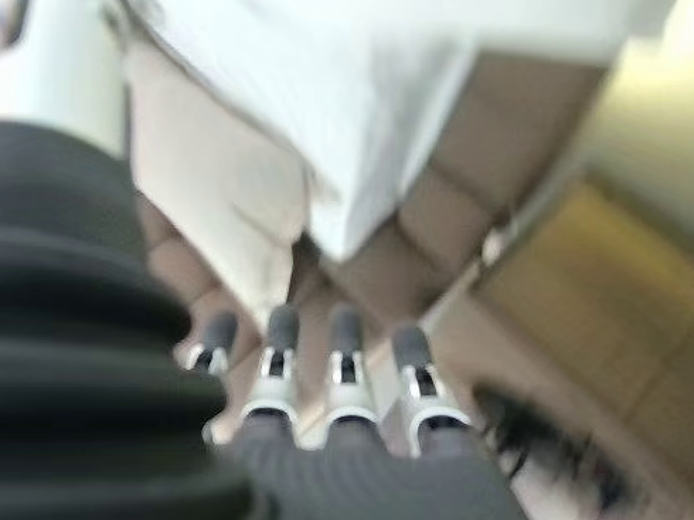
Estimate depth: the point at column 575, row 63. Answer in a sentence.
The camera sees the point at column 575, row 63 at a depth of 50.7cm.

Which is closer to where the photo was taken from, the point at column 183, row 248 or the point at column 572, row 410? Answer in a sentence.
In the depth comparison of the point at column 183, row 248 and the point at column 572, row 410, the closer one is the point at column 572, row 410.

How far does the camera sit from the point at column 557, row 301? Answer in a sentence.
Seen from the camera, the point at column 557, row 301 lies at a depth of 68.3cm.

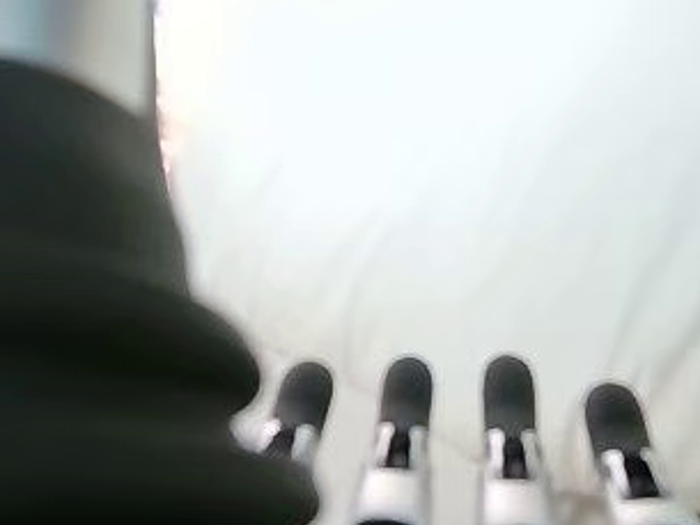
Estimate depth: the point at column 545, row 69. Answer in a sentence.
The camera sees the point at column 545, row 69 at a depth of 46.7cm.

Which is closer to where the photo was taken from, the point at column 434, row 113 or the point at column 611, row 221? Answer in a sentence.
In the depth comparison of the point at column 434, row 113 and the point at column 611, row 221, the closer one is the point at column 611, row 221.

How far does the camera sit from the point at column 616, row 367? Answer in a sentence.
Seen from the camera, the point at column 616, row 367 lies at a depth of 39.2cm.

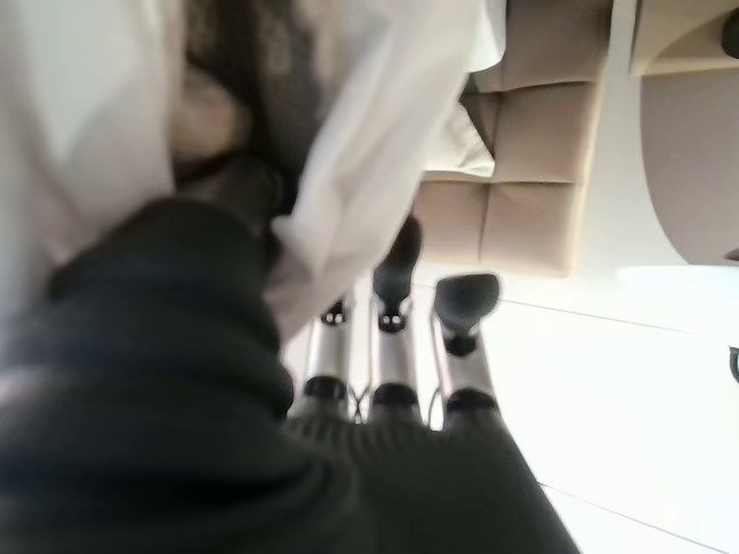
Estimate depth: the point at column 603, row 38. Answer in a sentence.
The camera sees the point at column 603, row 38 at a depth of 59.9cm.

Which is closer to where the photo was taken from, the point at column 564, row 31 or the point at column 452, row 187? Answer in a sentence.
In the depth comparison of the point at column 564, row 31 and the point at column 452, row 187, the closer one is the point at column 564, row 31.

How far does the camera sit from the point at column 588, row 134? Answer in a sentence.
Seen from the camera, the point at column 588, row 134 lies at a depth of 66.0cm.

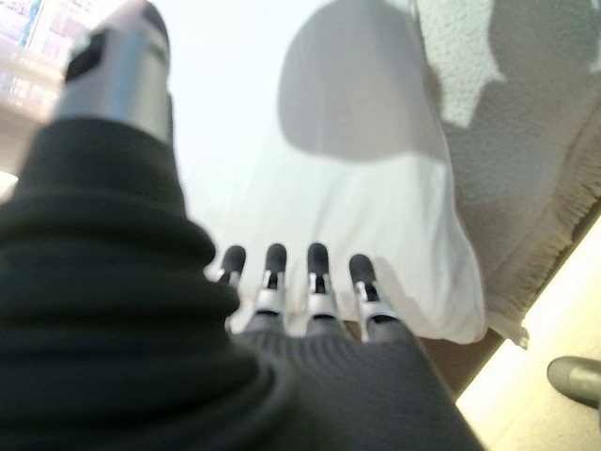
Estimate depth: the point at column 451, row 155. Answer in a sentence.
The camera sees the point at column 451, row 155 at a depth of 26.4cm.

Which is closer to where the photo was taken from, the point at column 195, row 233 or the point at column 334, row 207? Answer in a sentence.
In the depth comparison of the point at column 195, row 233 and the point at column 334, row 207, the closer one is the point at column 195, row 233.

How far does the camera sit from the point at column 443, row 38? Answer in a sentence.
Seen from the camera, the point at column 443, row 38 lies at a depth of 24.3cm.

